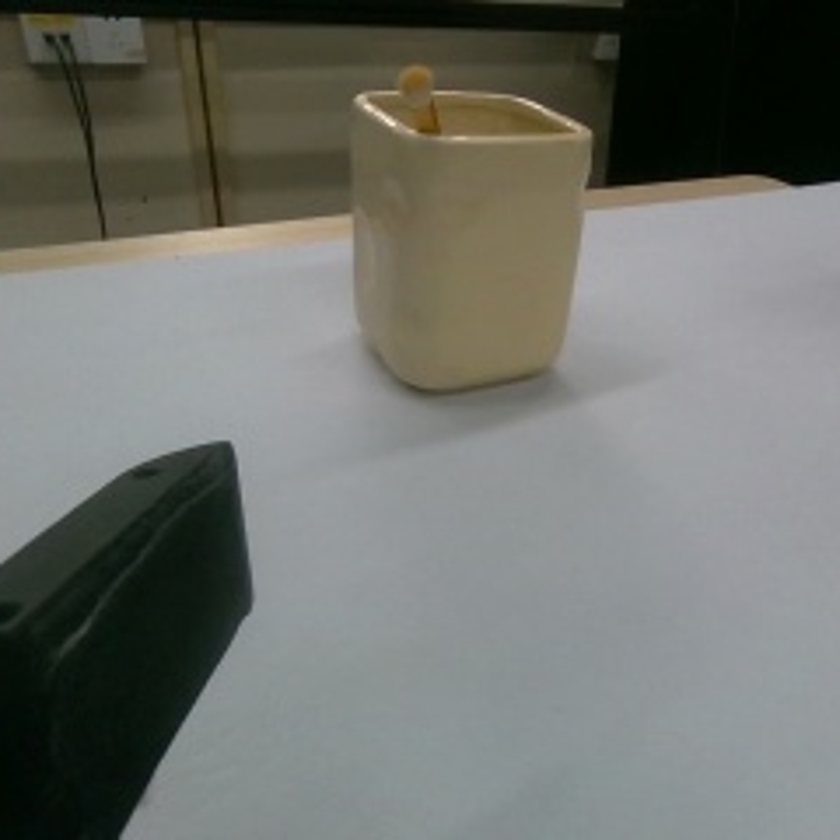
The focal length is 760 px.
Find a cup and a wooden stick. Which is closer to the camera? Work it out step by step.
Cup: at (470, 239), depth ≈ 29.1 cm
Wooden stick: at (421, 96), depth ≈ 25.5 cm
Depths: 25.5 < 29.1
Answer: wooden stick
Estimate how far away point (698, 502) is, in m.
0.287
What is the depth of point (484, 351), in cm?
32.5
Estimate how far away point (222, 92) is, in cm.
136.1
